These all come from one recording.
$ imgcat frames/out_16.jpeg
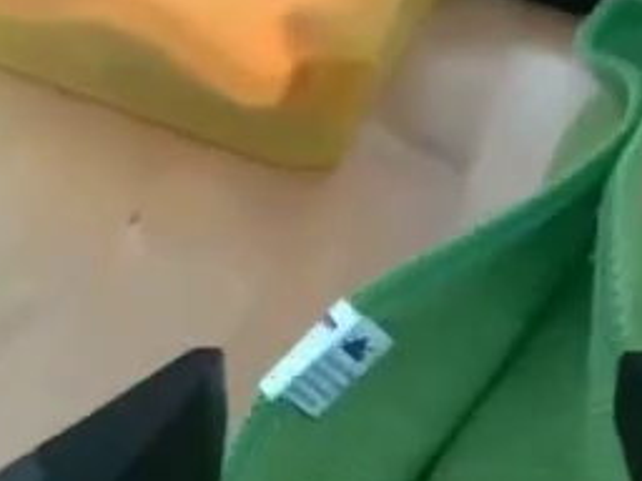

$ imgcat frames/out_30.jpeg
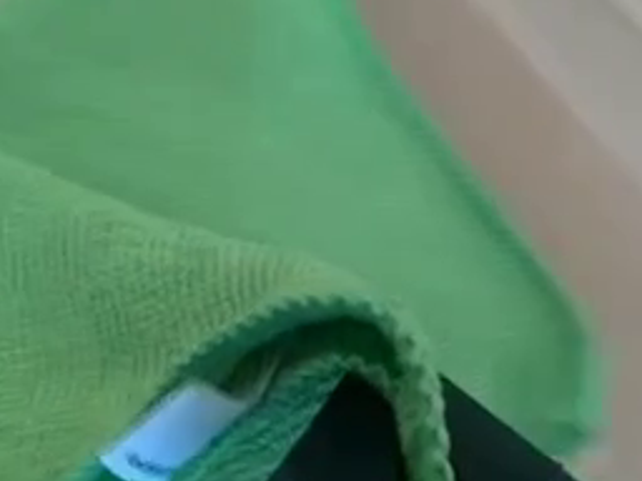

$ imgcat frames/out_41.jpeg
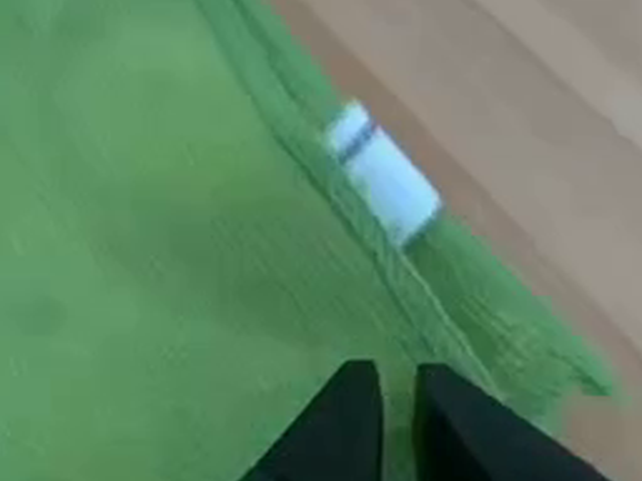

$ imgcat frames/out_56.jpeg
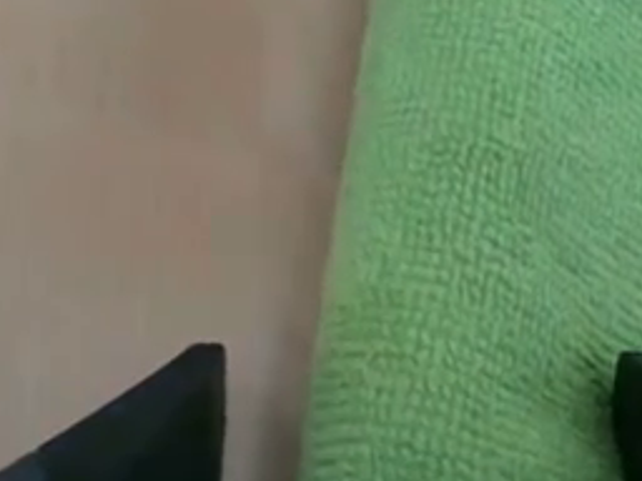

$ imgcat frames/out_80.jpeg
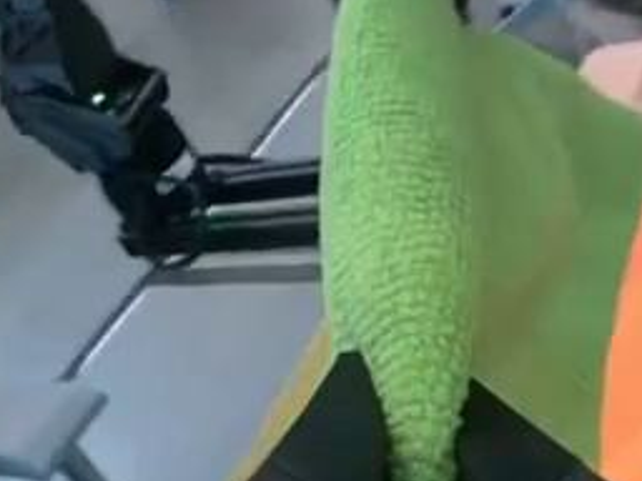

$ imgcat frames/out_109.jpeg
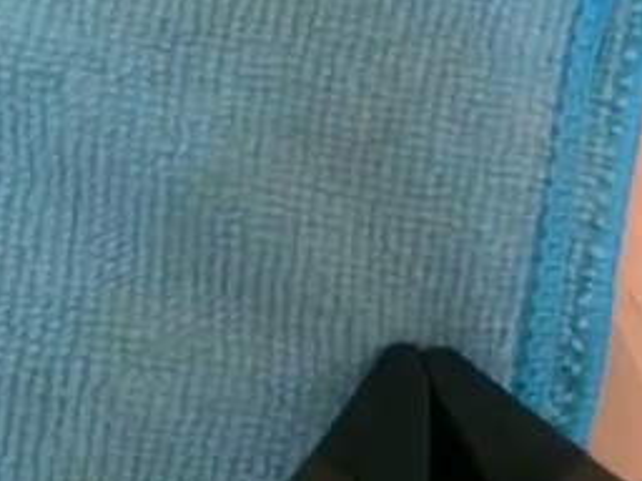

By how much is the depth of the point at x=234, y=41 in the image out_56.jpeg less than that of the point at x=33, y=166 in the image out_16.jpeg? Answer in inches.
5.3
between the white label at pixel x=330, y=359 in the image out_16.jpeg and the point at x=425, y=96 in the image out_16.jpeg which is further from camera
point at x=425, y=96 in the image out_16.jpeg
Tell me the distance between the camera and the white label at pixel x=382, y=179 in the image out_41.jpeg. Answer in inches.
5.5
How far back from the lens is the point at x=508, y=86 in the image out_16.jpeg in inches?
15.3
